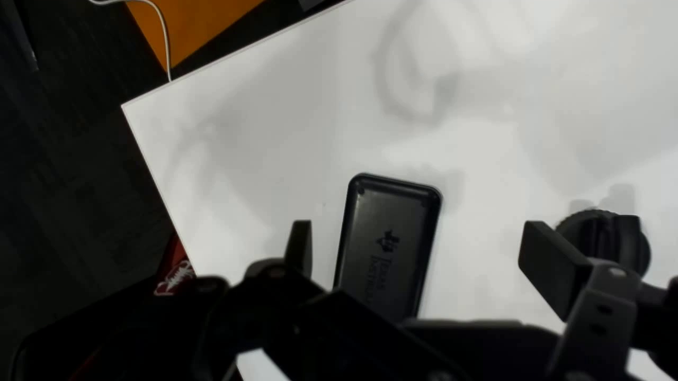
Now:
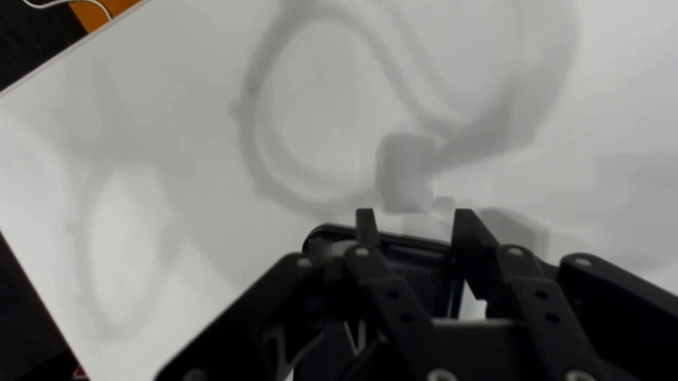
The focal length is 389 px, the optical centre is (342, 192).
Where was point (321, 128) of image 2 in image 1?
[358, 116]
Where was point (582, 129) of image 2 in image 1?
[499, 124]
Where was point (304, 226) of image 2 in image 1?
[343, 173]
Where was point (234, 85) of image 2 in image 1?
[310, 89]
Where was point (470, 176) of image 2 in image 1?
[439, 147]
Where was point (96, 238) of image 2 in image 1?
[211, 176]
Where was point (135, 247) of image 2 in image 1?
[236, 183]
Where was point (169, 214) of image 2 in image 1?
[261, 162]
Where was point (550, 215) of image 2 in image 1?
[482, 171]
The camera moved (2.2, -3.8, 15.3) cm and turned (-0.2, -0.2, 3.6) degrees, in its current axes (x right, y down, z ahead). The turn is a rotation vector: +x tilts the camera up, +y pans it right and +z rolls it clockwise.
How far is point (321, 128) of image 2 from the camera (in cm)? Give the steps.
Match in image 1: (358, 116)
Lens distortion: small
Without the rotation = (358, 116) rotated by (0.2, 0.2, -3.6) degrees = (355, 114)
Parallax in x = 355 − 321 = 34 px
Pixels from centre = 355 − 342 = 13 px
Depth = (focal length × move right − pixels from centre × move ahead) ÷ parallax = (389 × 2.2 − 13 × 15.3) ÷ 34 = (855.8 − 198.9) ÷ 34 = 656.9 ÷ 34 = 19.3 cm
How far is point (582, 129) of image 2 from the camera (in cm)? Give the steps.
Match in image 1: (499, 124)
Lens distortion: small
Without the rotation = (499, 124) rotated by (0.2, 0.2, -3.6) degrees = (496, 113)
Parallax in x = 496 − 582 = -86 px
Pixels from centre = 496 − 342 = 154 px
Depth = (focal length × move right − pixels from centre × move ahead) ÷ parallax = (389 × 2.2 − 154 × 15.3) ÷ (-86) = (855.8 − 2356.2) ÷ (-86) = -1500.4 ÷ (-86) = 17.4 cm
